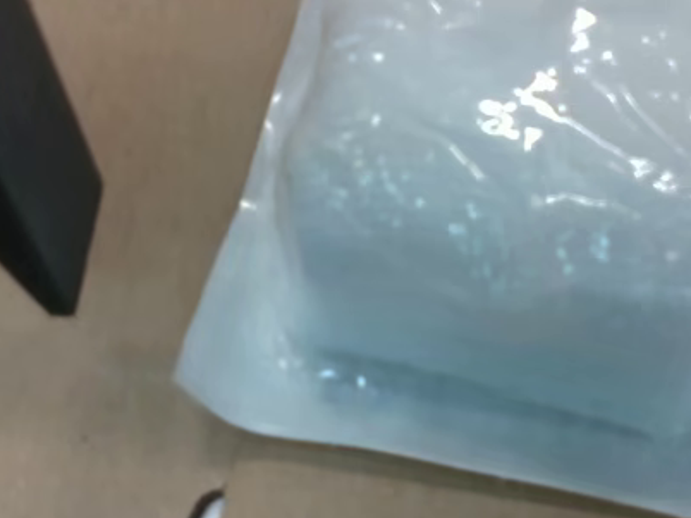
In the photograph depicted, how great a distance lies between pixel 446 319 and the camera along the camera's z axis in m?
0.116

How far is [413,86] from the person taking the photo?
11.3 centimetres

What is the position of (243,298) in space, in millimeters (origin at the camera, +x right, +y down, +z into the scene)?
(-13, 5, 135)

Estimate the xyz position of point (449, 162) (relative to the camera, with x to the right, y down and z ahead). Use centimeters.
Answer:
(1.1, -1.0, 10.9)

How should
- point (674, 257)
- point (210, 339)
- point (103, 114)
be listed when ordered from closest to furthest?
point (674, 257)
point (210, 339)
point (103, 114)

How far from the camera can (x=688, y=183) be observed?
10.5 centimetres

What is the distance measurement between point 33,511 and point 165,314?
2.9 cm

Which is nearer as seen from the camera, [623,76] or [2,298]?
[623,76]

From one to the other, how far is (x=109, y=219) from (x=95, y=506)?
4.1 centimetres

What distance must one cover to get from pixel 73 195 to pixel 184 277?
2.8 cm

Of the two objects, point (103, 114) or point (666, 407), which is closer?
point (666, 407)

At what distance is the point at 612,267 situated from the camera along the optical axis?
0.105 meters

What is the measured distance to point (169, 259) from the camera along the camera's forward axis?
145mm

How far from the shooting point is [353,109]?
4.47 inches

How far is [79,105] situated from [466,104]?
0.235 ft

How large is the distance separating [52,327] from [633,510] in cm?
7.8

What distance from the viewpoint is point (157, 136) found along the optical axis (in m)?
0.156

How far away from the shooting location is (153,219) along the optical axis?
14.9cm

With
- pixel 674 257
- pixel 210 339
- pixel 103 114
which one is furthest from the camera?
pixel 103 114

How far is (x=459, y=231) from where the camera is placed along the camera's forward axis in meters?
0.108

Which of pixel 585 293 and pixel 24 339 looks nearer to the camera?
pixel 585 293

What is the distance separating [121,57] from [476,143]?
0.075m

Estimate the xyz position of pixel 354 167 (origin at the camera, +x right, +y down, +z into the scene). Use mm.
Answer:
(1, -10, 112)
